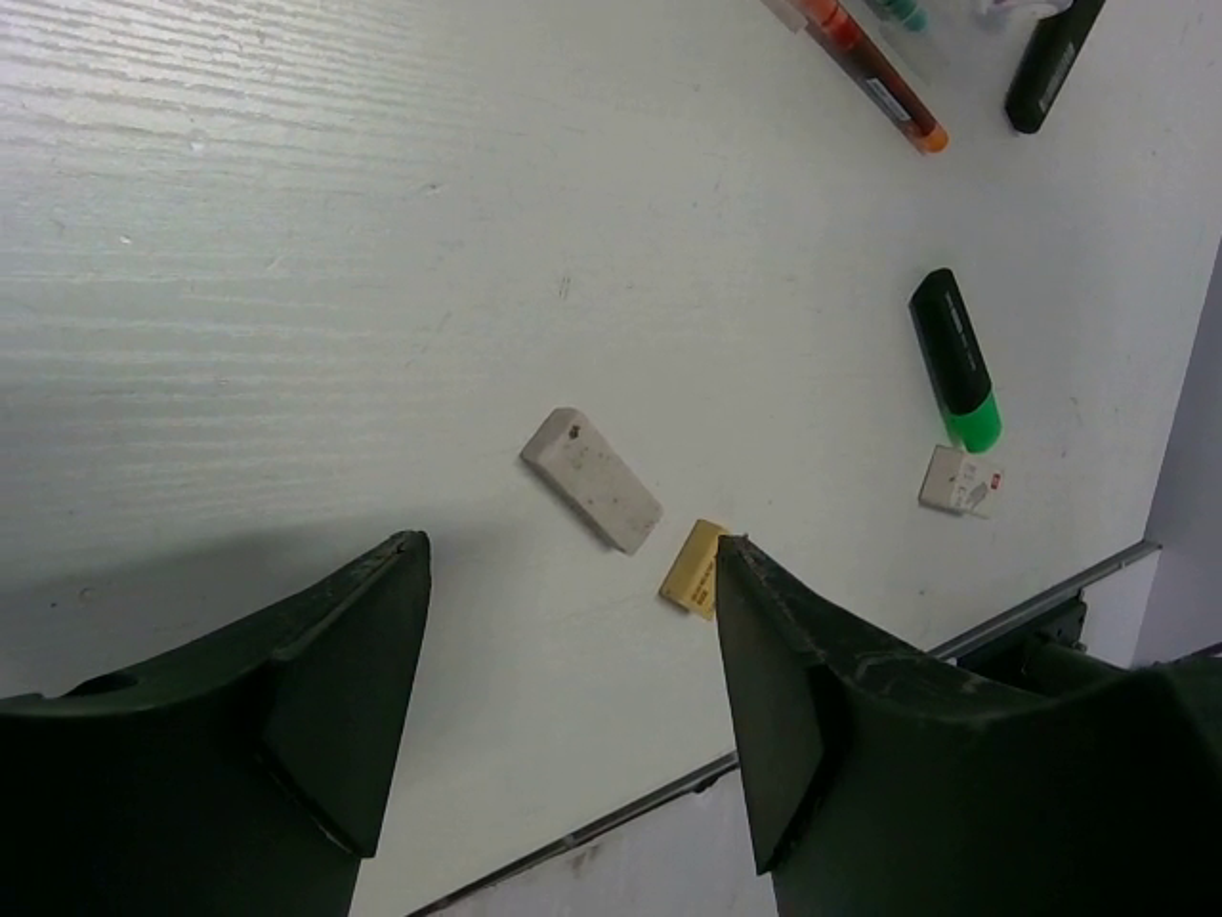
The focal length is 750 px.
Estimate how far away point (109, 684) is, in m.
0.074
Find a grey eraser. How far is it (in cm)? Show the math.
Location: (566, 453)
Edge pixels: (571, 505), (618, 457)
Size in pixels = sqrt((618 - 571)**2 + (505 - 457)**2) = 67 px
Actual size ~ 2.1 cm
Distance from the camera = focal length * actual size / size in pixels = 750 * 2.1 / 67 = 23.5 cm
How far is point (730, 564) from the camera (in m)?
0.131
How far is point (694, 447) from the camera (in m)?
0.274
